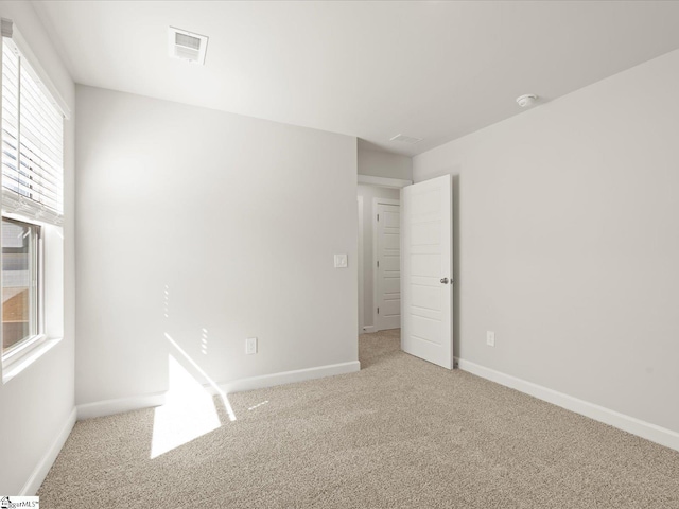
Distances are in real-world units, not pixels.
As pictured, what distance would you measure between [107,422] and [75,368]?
450mm

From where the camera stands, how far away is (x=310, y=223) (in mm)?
3443

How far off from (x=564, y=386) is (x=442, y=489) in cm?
160

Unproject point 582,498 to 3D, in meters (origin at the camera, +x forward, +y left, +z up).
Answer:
(1.70, -1.16, -1.17)

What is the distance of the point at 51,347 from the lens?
2.02 metres

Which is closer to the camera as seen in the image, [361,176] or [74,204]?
[74,204]

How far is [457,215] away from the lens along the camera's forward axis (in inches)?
150

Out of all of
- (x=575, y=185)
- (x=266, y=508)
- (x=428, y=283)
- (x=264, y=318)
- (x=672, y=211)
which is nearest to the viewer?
(x=266, y=508)

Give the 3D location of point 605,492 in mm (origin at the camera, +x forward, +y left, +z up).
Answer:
(1751, -1307, -1172)

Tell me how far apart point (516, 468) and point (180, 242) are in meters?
2.73

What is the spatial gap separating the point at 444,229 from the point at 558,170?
3.86 feet

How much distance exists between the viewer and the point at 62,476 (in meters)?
1.87

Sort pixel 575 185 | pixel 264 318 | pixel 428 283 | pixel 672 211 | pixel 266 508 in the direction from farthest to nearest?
pixel 428 283
pixel 264 318
pixel 575 185
pixel 672 211
pixel 266 508

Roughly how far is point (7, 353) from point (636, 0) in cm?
349

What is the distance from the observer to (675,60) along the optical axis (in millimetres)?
2168

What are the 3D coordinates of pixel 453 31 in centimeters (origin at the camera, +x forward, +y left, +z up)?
(201, -64, 126)

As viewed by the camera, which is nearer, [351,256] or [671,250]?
[671,250]

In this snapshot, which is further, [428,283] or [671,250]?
[428,283]

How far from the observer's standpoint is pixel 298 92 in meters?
2.73

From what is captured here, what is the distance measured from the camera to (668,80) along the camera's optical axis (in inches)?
86.6

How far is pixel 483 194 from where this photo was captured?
3.48 meters

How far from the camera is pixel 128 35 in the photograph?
203 centimetres

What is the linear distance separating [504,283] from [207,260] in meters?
2.64
